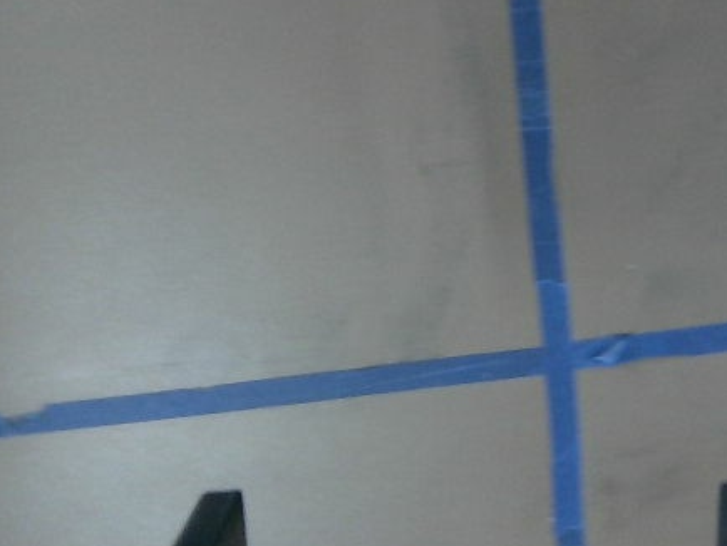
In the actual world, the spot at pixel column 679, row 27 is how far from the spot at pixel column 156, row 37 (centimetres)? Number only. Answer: 16.3
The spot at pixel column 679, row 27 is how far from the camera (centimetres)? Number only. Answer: 23.1
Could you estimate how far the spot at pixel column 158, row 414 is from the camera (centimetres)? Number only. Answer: 27.3
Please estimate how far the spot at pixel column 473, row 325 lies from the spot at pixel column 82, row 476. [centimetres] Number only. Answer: 14.4
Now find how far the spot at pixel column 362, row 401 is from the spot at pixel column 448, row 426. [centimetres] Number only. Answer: 3.0
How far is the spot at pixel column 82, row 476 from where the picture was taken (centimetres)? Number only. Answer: 28.0
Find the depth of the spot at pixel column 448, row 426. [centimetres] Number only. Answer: 26.5
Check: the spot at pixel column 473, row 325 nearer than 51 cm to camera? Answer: yes
